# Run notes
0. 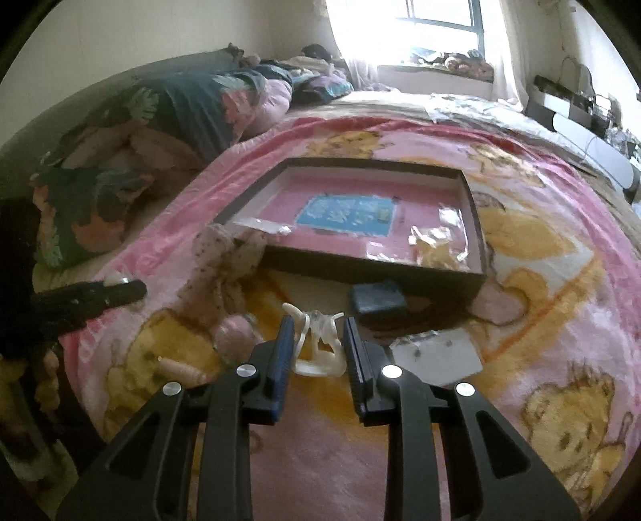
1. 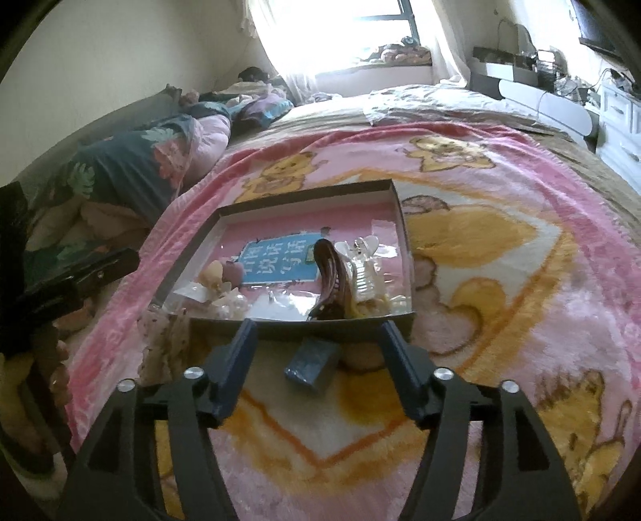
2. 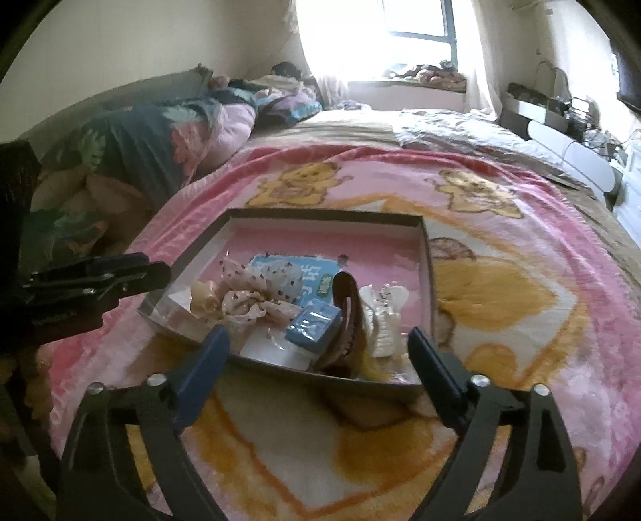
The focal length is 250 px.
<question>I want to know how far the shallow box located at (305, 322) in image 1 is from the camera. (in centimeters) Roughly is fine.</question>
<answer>approx. 19cm</answer>
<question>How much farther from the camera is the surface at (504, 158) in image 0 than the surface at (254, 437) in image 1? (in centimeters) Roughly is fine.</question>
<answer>27cm</answer>
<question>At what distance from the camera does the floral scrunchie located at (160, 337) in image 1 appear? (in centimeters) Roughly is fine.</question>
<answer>approx. 22cm</answer>
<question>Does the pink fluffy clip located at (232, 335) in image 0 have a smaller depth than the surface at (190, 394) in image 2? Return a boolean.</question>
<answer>false</answer>
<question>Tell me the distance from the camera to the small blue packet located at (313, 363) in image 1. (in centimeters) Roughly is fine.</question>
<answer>approx. 18cm</answer>
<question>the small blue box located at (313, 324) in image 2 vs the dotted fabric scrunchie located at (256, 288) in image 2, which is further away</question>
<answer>the dotted fabric scrunchie</answer>
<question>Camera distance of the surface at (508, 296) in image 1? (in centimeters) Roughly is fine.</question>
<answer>approx. 18cm</answer>
